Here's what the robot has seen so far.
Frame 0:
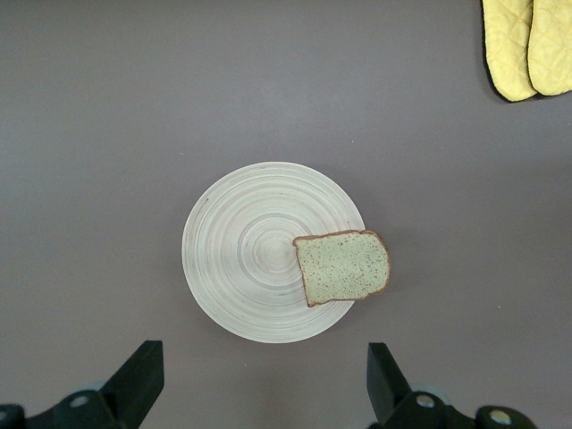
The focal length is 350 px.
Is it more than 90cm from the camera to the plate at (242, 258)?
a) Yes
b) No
b) No

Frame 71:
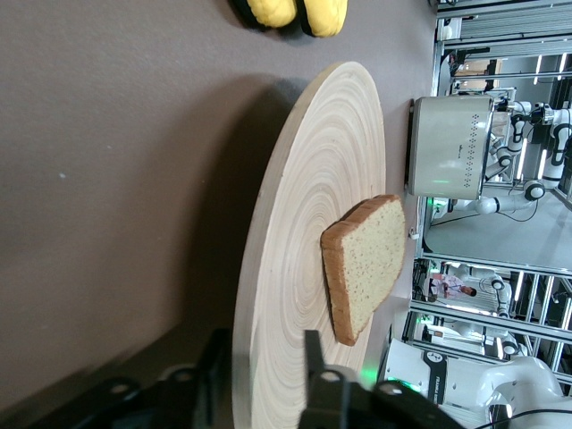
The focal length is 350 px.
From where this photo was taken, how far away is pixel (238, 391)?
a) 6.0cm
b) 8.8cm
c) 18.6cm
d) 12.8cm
d) 12.8cm

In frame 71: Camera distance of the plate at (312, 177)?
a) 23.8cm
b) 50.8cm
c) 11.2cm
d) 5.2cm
a) 23.8cm

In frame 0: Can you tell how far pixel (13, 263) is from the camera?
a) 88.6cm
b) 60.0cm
b) 60.0cm

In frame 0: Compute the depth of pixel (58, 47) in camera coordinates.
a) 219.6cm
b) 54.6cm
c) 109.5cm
b) 54.6cm

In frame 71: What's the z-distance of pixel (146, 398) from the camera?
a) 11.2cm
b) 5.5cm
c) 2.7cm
a) 11.2cm

